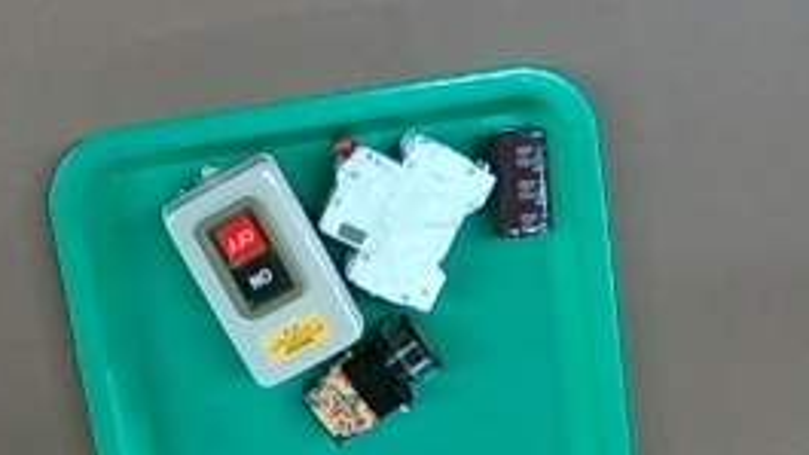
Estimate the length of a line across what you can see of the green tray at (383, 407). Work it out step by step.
Physical size ≈ 27.0 cm
Edges: (96, 451), (621, 371)
Apparent size = √((621 − 96)² + (451 − 371)²) = 531 px
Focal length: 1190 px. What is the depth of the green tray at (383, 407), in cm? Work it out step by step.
Distance from the camera = focal length × physical size / apparent size = 1190 × 27.0 / 531 = 60.5 cm
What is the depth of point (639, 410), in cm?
61.9
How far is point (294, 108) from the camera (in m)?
0.58
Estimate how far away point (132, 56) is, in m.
0.58
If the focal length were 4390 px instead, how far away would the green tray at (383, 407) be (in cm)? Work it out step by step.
Distance from the camera = focal length × physical size / apparent size = 4390 × 27.0 / 531 = 223.2 cm
